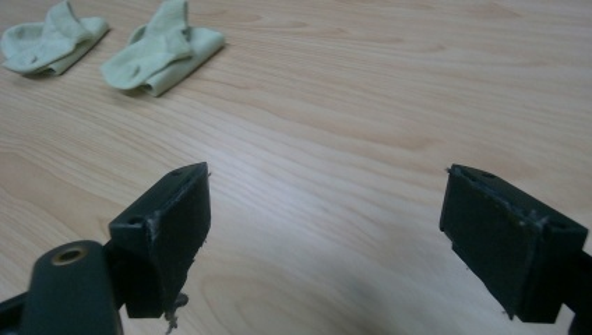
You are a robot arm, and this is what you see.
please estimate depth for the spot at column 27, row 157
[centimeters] 21.1
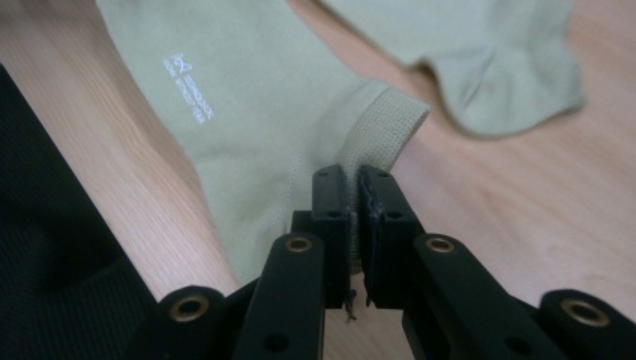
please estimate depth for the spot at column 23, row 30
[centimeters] 18.6
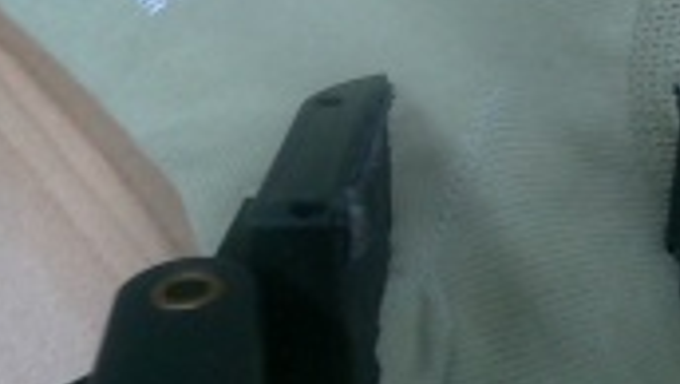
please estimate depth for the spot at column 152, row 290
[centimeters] 7.1
